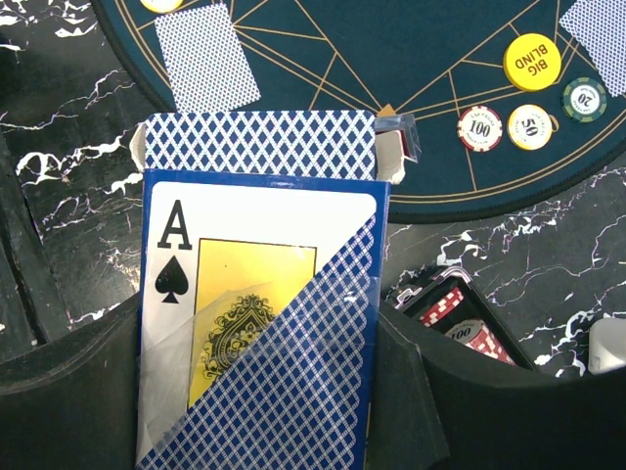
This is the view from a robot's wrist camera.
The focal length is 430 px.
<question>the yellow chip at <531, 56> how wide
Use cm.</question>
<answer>5.2 centimetres</answer>
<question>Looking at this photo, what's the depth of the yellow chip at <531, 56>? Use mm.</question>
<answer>371 millimetres</answer>
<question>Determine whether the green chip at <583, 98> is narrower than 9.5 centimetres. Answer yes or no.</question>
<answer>Yes</answer>
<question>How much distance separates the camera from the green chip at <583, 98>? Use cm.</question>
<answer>37.4 centimetres</answer>
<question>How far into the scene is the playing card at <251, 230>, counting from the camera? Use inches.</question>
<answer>4.4 inches</answer>
